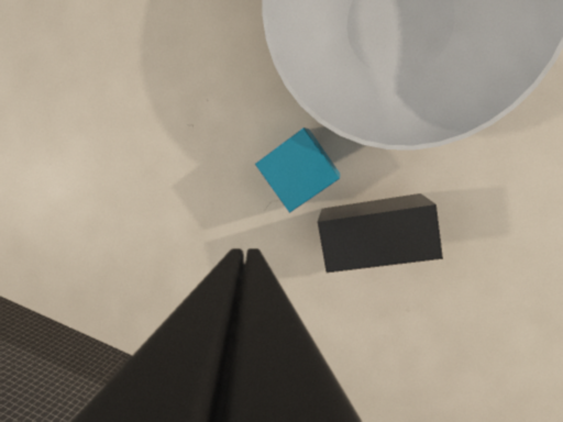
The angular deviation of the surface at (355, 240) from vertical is 90°.
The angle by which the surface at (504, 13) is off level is 45°.
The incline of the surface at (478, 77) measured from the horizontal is 46°.
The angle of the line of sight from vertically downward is 14°.
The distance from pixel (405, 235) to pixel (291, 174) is 91 mm.
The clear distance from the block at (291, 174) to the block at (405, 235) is 16 mm.
